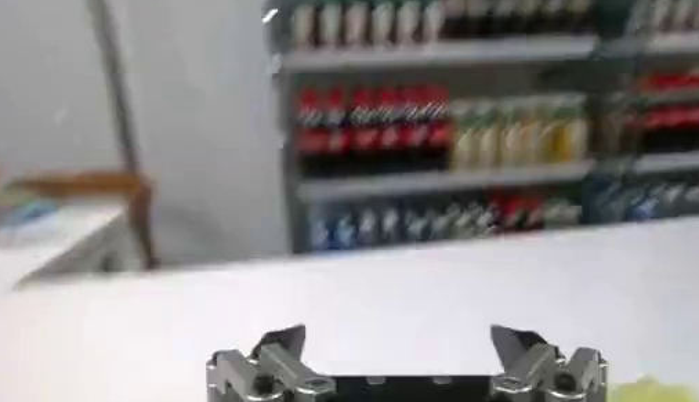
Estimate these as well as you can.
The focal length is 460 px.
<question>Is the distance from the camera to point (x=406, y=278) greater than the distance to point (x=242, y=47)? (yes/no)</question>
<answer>no</answer>
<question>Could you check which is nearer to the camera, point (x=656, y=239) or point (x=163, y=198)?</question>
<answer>point (x=656, y=239)</answer>
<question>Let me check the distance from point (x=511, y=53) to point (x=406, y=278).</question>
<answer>about 0.97 m</answer>
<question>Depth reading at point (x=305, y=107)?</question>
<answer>about 1.32 m</answer>
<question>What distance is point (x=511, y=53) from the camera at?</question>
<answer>about 1.26 m</answer>
